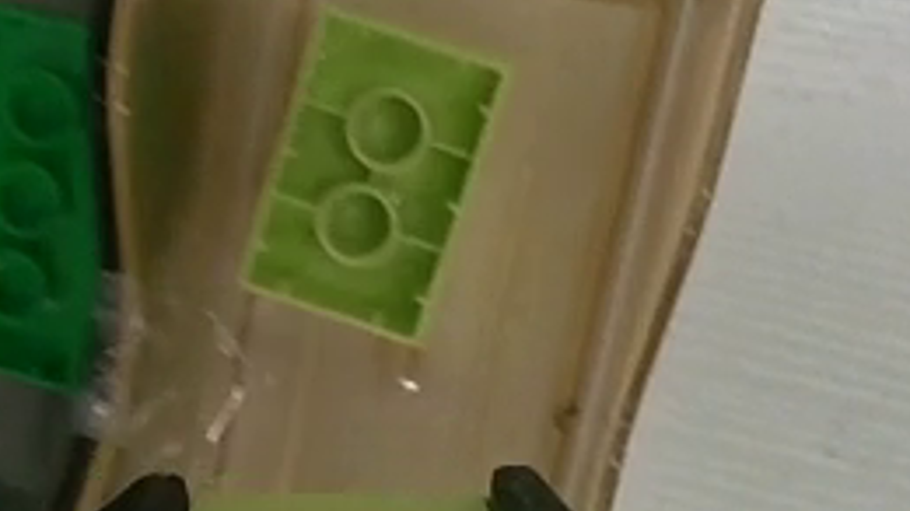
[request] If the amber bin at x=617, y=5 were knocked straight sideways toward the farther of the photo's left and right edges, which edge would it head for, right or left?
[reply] left
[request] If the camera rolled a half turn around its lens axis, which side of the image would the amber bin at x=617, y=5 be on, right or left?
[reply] left
